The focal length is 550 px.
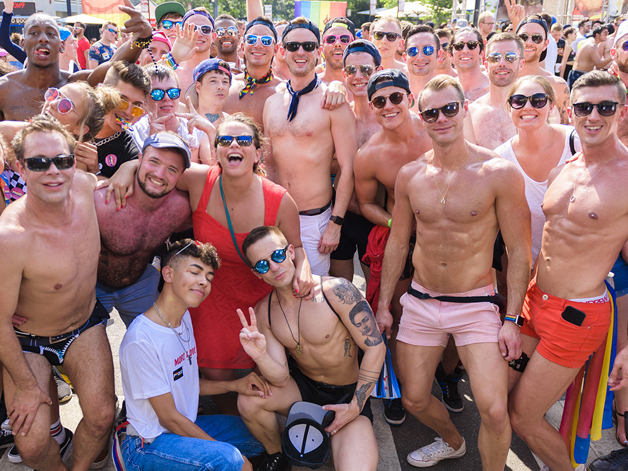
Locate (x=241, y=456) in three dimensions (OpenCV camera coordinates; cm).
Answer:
(-38, 117, 288)

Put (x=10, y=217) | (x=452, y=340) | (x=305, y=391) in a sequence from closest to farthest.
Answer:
(x=10, y=217) → (x=305, y=391) → (x=452, y=340)

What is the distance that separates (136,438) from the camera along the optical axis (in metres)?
2.93

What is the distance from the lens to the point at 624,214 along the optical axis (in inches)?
120

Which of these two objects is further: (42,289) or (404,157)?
(404,157)

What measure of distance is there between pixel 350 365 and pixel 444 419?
69cm

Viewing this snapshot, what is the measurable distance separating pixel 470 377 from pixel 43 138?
277 centimetres

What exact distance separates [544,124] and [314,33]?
2.04 meters

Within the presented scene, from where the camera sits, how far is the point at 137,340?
289 centimetres

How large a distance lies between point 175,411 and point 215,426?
1.92 feet

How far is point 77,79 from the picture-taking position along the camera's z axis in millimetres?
5634

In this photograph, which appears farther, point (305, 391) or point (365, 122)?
point (365, 122)

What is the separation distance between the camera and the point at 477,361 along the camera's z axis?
328 cm

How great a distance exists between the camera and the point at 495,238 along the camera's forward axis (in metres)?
3.45

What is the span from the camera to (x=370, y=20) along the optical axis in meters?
46.4

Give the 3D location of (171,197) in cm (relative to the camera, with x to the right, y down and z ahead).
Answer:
(-97, -26, 369)

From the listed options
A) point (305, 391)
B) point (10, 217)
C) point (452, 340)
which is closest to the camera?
point (10, 217)

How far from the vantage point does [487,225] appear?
11.0ft

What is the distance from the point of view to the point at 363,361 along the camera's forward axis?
340cm

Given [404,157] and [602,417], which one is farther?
[404,157]

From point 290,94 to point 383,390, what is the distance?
101 inches

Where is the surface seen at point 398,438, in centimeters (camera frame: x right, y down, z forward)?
(58, 143, 391)

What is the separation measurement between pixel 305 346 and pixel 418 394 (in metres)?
0.76
